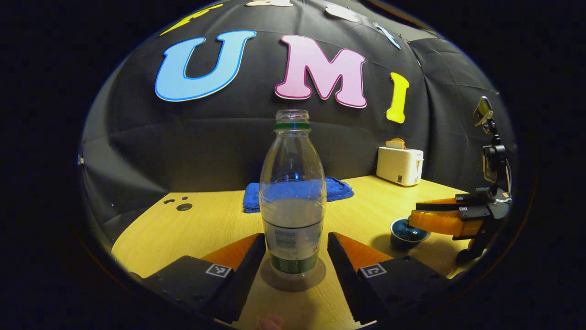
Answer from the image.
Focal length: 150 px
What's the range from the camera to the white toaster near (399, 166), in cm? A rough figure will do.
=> 50 centimetres
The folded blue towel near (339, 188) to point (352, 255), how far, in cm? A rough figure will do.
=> 37 centimetres
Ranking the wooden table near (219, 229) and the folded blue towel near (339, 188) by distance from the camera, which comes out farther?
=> the folded blue towel
